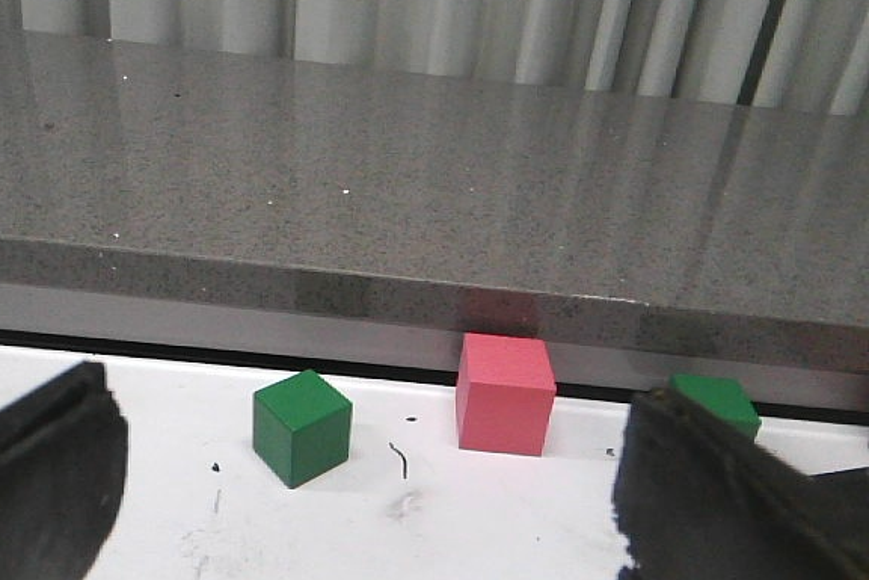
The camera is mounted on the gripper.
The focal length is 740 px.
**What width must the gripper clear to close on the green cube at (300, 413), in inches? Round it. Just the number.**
3

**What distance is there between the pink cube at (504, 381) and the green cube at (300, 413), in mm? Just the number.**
139

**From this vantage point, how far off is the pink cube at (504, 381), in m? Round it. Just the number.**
0.50

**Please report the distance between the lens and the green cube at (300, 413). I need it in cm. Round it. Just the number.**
47

